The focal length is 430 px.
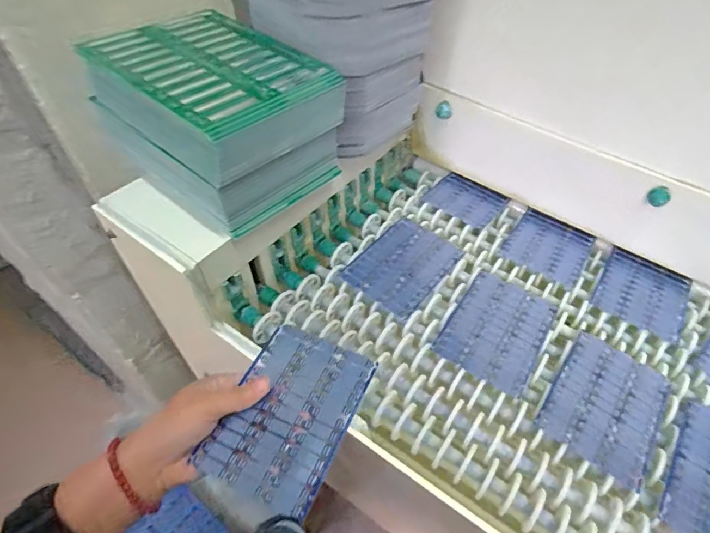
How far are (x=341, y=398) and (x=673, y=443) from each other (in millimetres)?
341

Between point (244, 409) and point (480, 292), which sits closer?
point (244, 409)

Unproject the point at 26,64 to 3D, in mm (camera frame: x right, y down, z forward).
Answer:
(-443, -277, 642)

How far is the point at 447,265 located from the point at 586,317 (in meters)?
0.186

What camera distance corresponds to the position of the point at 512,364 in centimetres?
46.4

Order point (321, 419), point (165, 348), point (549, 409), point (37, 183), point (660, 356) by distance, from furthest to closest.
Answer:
point (165, 348) → point (37, 183) → point (660, 356) → point (549, 409) → point (321, 419)

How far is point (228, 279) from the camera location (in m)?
0.499

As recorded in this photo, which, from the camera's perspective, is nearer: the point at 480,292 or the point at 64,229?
the point at 480,292

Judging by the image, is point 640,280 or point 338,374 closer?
point 338,374

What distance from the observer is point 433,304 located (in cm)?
53.1

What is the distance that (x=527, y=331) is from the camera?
49.0cm

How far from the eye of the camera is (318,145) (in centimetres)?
47.2

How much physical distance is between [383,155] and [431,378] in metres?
0.342

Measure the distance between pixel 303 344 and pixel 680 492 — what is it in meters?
0.385

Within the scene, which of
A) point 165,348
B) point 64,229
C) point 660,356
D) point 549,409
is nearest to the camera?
point 549,409

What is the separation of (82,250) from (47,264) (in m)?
0.070

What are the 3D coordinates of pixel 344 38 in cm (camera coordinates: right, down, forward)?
(-0.9, -23.7, 45.0)

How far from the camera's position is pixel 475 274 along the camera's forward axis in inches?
21.69

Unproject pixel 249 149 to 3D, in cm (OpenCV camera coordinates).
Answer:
(-9.2, -10.4, 39.5)

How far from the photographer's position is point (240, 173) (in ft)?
1.337

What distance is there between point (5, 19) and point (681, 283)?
0.946 m

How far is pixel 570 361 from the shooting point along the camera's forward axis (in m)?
0.462

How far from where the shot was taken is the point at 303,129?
43.0 cm
